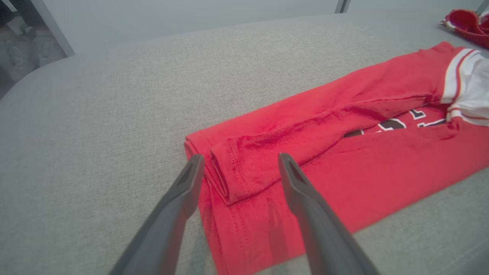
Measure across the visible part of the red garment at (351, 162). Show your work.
Physical span: about 13.5 cm
Edge pixels: (322, 86), (374, 222)
Span in pixels = sqrt((374 - 322)^2 + (222 - 86)^2) = 146 px
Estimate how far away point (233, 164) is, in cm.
13.1
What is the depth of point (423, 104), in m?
0.20
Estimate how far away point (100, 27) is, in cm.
53.2
